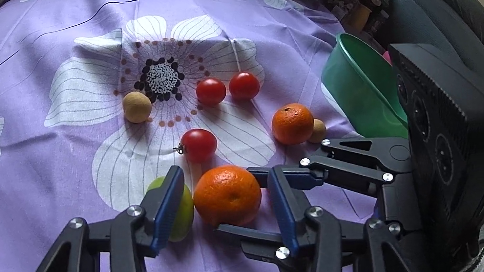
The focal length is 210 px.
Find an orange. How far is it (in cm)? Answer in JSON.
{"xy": [227, 191], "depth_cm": 12.2}
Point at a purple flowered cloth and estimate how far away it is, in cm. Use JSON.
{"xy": [65, 135], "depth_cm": 11.7}
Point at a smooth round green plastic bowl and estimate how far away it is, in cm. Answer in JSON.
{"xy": [359, 78], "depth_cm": 19.5}
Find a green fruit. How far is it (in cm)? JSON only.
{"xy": [186, 210], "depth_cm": 11.8}
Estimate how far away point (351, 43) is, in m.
0.30
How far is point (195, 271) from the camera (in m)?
0.11
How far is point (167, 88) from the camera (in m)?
0.20
